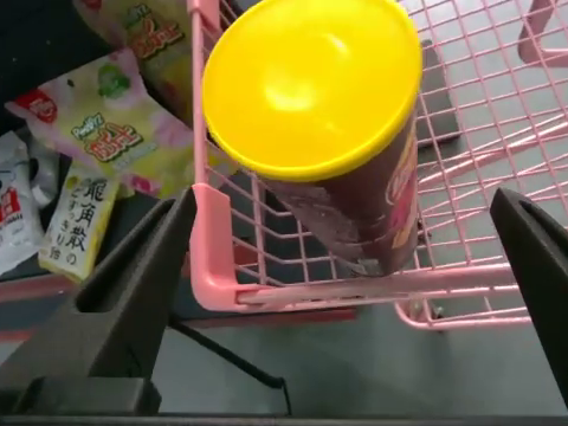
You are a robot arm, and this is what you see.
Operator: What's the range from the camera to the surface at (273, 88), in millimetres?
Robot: The depth is 117 mm.
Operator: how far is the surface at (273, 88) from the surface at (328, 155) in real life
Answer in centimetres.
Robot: About 2.8 cm.
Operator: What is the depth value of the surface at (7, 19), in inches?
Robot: It's 20.9 in away.
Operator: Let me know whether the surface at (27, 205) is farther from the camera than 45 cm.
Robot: yep
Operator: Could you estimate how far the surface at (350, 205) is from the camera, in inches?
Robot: It's 5.4 in away.
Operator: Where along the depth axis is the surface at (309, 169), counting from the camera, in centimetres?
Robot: It's 10.8 cm away.
